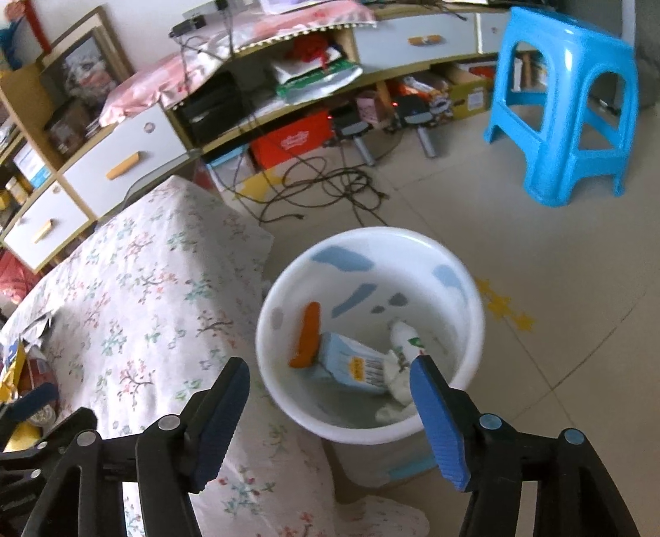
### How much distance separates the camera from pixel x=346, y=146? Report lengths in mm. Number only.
834

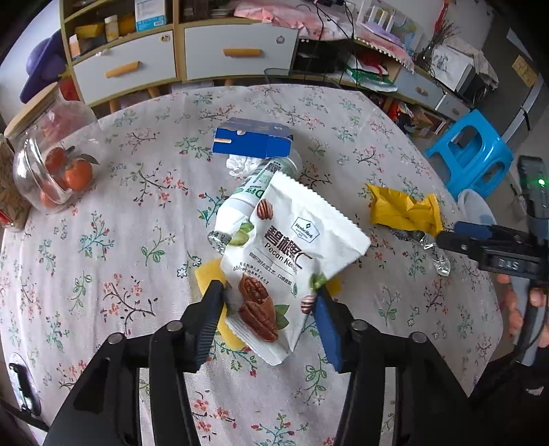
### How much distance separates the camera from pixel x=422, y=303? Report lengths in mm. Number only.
168

